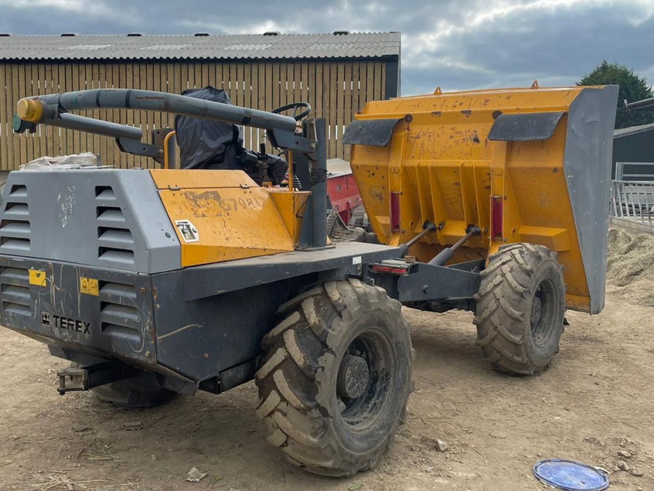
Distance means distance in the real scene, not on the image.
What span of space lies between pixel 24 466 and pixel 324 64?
13733 mm

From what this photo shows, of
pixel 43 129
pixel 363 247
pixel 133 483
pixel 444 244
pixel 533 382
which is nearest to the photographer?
pixel 133 483

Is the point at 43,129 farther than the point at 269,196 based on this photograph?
Yes

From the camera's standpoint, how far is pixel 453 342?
6706 millimetres

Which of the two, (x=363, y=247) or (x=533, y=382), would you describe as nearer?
(x=363, y=247)

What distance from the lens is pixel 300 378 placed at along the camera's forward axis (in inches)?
137

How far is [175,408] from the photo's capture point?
477 cm

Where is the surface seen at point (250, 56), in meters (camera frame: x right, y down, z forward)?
(-1.82, -4.49, 16.62)

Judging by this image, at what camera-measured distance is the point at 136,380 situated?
4.28 m

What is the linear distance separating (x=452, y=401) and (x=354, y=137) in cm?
281

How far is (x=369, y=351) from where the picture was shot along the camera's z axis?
4094 millimetres

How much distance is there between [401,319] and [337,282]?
53 cm

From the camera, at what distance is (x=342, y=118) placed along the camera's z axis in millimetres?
16388

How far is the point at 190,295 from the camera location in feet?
10.5

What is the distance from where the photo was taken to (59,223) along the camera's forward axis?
3452 mm

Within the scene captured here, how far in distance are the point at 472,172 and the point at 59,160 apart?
7249 mm

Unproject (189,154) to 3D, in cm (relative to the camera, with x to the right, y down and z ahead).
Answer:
(-84, -56, 428)

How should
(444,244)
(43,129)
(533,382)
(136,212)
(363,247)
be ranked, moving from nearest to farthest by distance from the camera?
(136,212) → (363,247) → (533,382) → (444,244) → (43,129)

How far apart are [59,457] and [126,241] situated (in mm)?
1599

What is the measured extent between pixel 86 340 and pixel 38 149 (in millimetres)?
15192

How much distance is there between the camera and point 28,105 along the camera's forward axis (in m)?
3.29

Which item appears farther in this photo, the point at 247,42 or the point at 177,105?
the point at 247,42

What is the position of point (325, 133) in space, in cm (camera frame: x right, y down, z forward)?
(-1, -65, 410)
